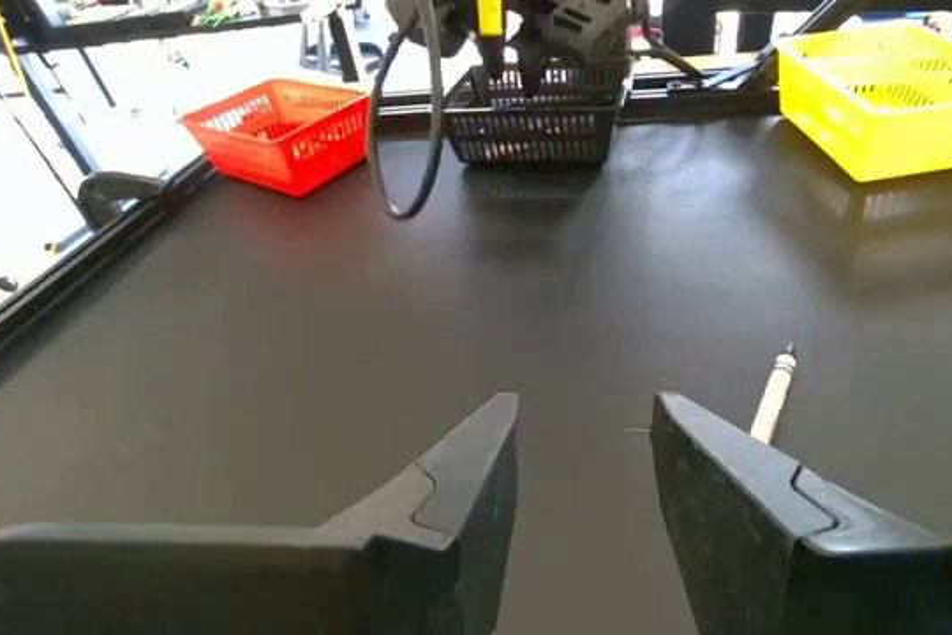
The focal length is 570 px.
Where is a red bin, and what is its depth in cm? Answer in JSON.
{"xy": [302, 140], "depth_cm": 46.0}
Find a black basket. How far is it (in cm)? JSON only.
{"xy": [508, 126], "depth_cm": 45.0}
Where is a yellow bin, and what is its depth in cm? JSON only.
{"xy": [892, 129], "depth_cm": 35.7}
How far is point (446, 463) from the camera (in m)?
0.076
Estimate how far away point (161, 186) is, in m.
0.487
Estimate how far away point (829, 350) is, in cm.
28.2
